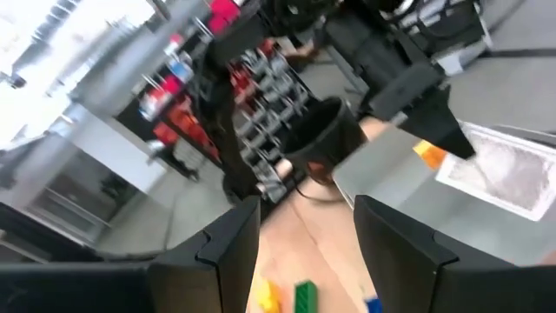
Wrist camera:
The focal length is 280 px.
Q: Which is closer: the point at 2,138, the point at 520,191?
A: The point at 520,191
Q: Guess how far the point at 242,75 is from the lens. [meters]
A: 2.18 meters
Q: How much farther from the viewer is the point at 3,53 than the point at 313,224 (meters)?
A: 2.40 meters
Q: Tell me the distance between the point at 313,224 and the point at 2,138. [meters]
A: 4.92 meters
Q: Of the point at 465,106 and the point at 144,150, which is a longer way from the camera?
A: The point at 144,150
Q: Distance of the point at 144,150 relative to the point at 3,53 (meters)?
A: 2.05 meters
